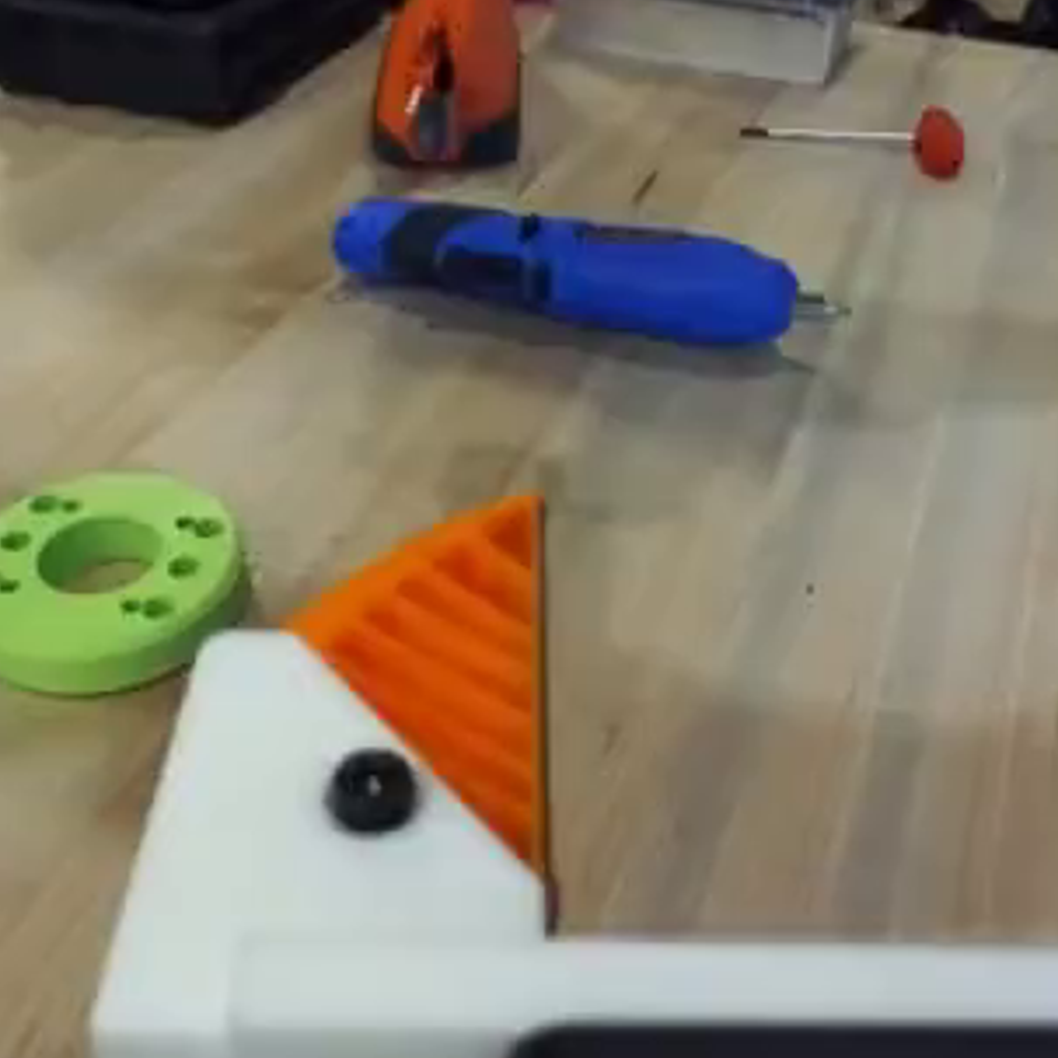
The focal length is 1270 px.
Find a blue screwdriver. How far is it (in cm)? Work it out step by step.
Position in the image: (689, 288)
Opposite edges: (335, 229), (838, 313)
Size in pixels = sqrt((838 - 335)**2 + (313 - 229)**2) = 510 px
Actual size ~ 23.0 cm
Distance from the camera = focal length * actual size / size in pixels = 1270 * 23.0 / 510 = 57.3 cm
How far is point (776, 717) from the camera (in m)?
0.384
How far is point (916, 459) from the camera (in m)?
0.492
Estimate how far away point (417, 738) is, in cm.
14.6
